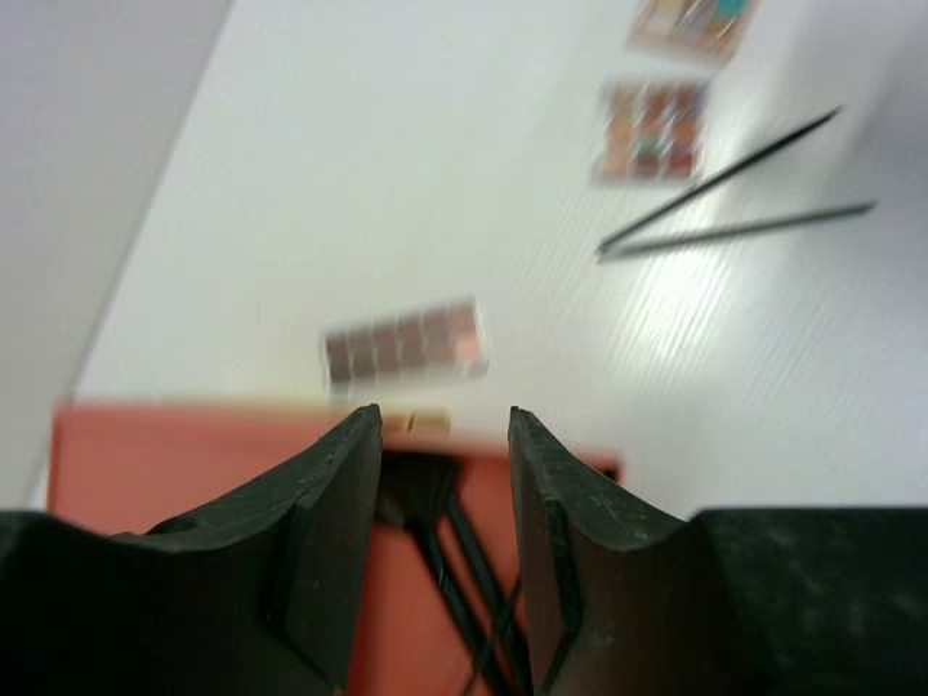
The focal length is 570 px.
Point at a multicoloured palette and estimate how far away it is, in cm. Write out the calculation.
Location: (695, 22)
Edges: (631, 32), (741, 32)
Span in pixels = 741 - 631 = 110 px
Actual span ≈ 7.1 cm
Depth = focal length × actual span / span in pixels = 570 × 7.1 / 110 = 36.8 cm
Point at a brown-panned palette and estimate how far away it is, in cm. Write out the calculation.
Location: (403, 347)
Edges: (399, 315), (410, 381)
Span in pixels = √((410 - 399)² + (381 - 315)²) = 67 px
Actual span ≈ 5.0 cm
Depth = focal length × actual span / span in pixels = 570 × 5.0 / 67 = 42.5 cm
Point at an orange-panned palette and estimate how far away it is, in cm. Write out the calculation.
Location: (656, 131)
Edges: (645, 182), (653, 82)
Span in pixels = √((653 - 645)² + (182 - 82)²) = 100 px
Actual span ≈ 6.9 cm
Depth = focal length × actual span / span in pixels = 570 × 6.9 / 100 = 39.3 cm
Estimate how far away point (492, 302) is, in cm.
41.0
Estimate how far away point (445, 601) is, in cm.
32.0
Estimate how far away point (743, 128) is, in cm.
36.5
